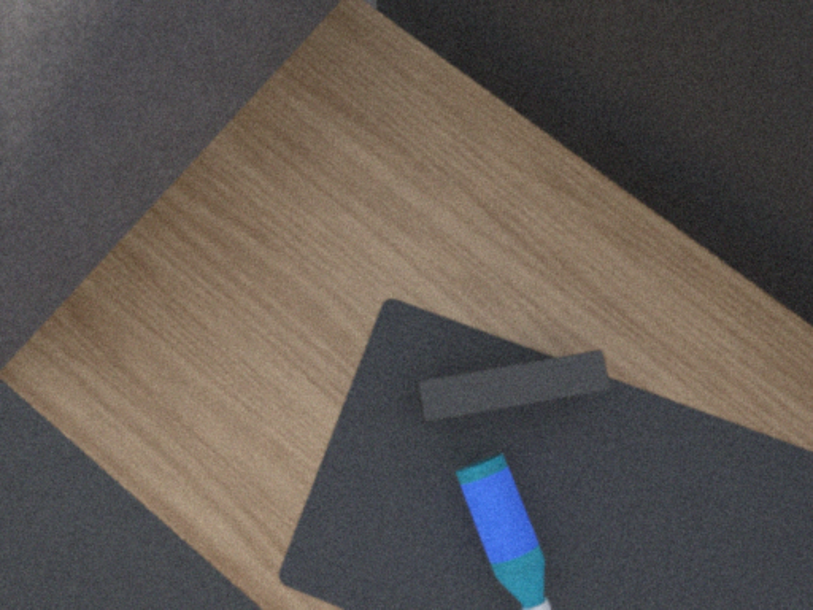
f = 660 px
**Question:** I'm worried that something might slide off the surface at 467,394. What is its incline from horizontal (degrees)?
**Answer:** 0°

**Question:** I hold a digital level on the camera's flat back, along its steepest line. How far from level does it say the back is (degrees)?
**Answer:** 11°

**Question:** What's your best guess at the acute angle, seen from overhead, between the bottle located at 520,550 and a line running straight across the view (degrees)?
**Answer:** 69°

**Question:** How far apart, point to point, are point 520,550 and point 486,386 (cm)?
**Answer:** 18 cm

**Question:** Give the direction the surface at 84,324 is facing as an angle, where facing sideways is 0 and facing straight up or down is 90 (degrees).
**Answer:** 90°

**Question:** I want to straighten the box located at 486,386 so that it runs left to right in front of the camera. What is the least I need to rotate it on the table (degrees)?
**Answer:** 10°

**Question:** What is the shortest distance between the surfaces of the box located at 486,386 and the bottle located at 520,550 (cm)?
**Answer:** 5 cm

